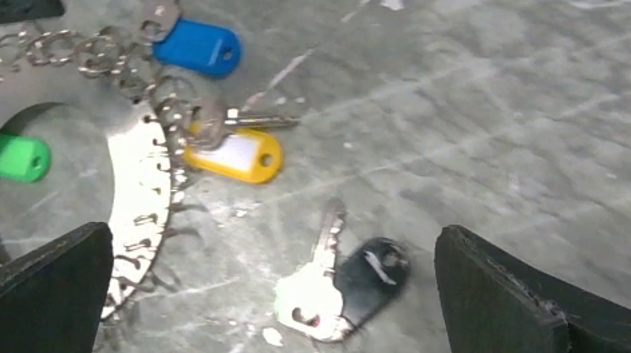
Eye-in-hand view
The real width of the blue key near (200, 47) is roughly 2 cm.
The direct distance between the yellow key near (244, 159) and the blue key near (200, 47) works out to 6 cm.
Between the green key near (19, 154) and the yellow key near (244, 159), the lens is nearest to the yellow key.
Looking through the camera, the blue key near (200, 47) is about 26 cm away.
